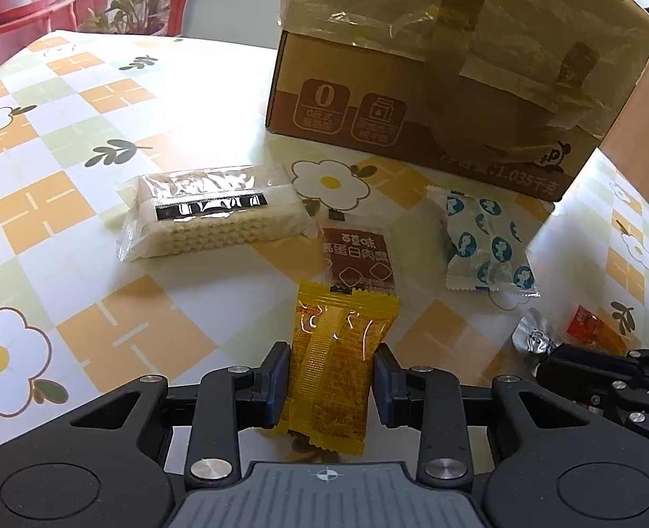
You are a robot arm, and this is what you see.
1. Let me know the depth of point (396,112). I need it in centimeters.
27.4 cm
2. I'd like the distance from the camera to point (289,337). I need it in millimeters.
178 mm
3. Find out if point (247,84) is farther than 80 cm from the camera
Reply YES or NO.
NO
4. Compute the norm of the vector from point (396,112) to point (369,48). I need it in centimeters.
5.5 cm
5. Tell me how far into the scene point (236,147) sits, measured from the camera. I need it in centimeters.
26.8 cm
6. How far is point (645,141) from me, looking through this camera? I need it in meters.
0.478 m
